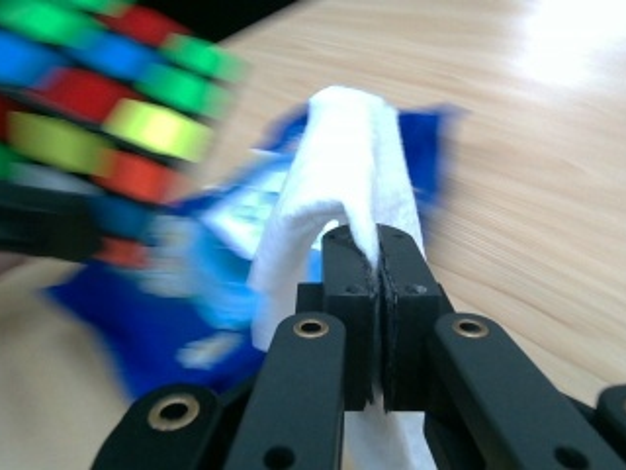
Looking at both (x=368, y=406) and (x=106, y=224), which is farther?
(x=106, y=224)

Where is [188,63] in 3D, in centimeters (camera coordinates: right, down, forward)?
(-3.7, -5.1, 12.7)

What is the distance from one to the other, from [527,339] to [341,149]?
0.114 m

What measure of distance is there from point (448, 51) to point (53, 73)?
328 mm

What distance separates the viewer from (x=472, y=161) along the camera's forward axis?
0.251m

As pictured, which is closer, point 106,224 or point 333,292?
point 333,292

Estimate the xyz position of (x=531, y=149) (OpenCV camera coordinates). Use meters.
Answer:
(0.130, -0.050, 0.246)

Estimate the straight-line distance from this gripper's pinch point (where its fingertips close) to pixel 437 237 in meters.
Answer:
0.116

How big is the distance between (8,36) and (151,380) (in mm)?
114

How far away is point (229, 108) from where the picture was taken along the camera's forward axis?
14.85 inches

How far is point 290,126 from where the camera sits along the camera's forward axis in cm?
27.4

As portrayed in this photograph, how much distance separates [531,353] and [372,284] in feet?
0.372

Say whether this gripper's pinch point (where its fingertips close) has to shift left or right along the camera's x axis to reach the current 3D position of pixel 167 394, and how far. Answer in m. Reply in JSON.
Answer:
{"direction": "left", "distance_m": 0.033}

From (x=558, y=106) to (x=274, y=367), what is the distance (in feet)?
0.933

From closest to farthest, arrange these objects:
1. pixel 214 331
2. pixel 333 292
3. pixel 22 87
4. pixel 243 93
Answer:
pixel 333 292 < pixel 22 87 < pixel 214 331 < pixel 243 93

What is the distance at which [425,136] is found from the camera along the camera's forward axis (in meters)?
0.219

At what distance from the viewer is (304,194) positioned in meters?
0.103

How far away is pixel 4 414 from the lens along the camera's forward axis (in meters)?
0.204

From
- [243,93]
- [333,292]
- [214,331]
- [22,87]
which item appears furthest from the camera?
[243,93]

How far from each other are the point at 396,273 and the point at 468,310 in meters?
0.116

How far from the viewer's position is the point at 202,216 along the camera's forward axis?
22.6 centimetres

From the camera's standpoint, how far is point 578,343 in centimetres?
16.1

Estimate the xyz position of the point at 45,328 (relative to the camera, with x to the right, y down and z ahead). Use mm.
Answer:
(-147, 51, 238)

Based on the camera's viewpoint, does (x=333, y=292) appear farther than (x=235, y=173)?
No

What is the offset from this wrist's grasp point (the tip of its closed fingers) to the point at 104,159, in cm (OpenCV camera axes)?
(-6.8, -2.8, 0.1)

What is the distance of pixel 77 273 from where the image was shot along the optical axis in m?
0.201

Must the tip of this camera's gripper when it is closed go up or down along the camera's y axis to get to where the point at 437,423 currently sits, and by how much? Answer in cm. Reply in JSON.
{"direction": "down", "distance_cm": 2.3}
